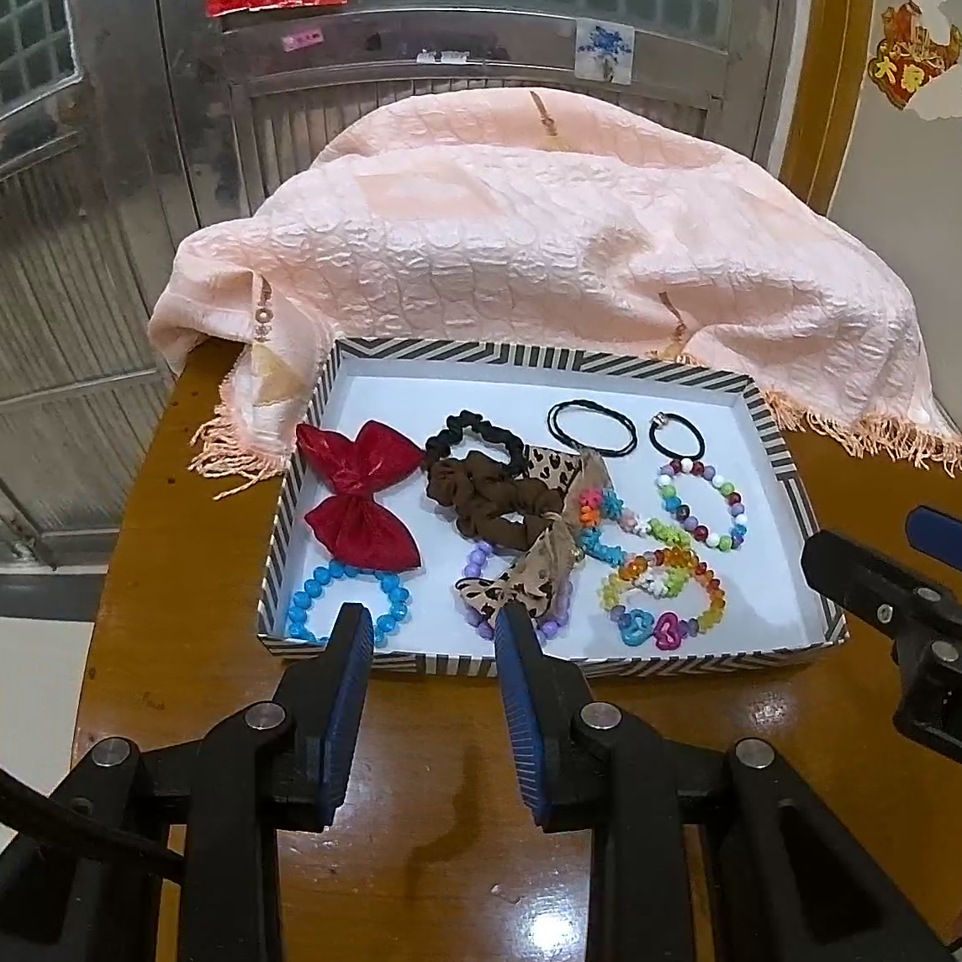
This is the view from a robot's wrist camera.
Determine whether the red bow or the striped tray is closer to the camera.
the red bow
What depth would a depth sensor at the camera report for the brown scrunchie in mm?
299 millimetres
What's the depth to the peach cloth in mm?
355 millimetres
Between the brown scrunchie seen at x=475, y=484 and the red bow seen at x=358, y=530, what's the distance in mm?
72 millimetres
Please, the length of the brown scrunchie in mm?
76 millimetres
